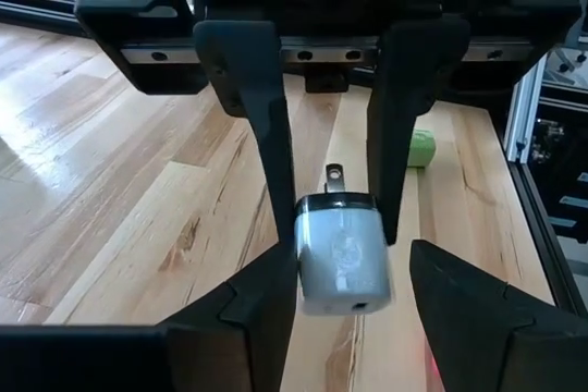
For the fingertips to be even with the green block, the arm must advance 0.225 m.
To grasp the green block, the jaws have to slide right.
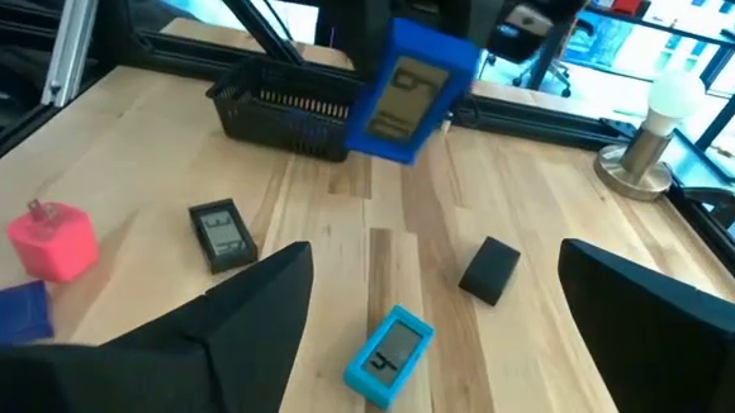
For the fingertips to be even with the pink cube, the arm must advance 0.129 m.
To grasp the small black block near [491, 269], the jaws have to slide right.
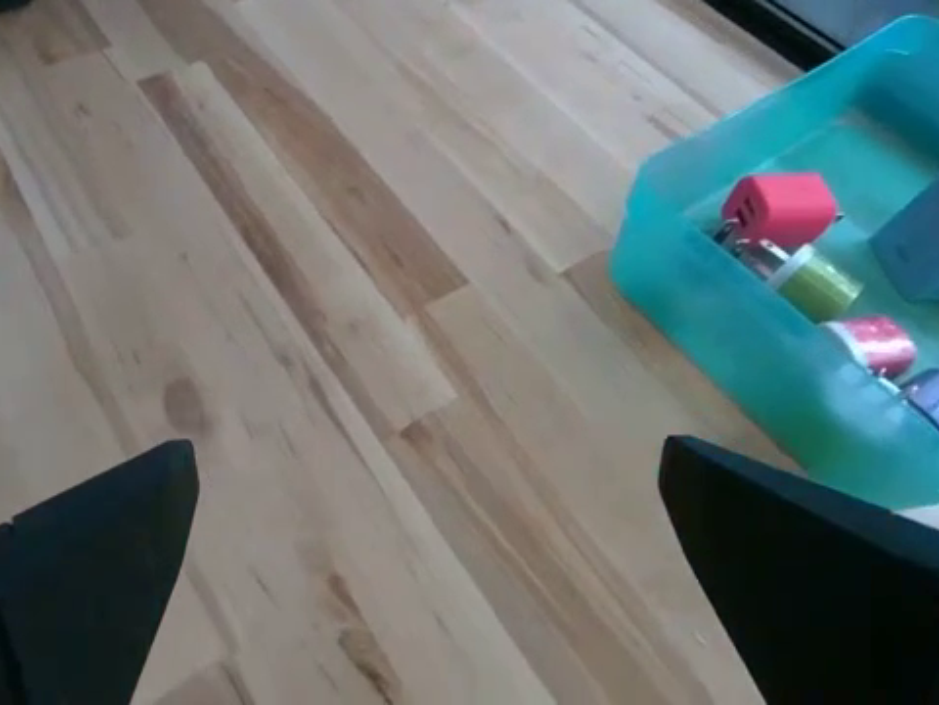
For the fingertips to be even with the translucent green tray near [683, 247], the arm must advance 0.182 m.
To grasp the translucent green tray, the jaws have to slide right.
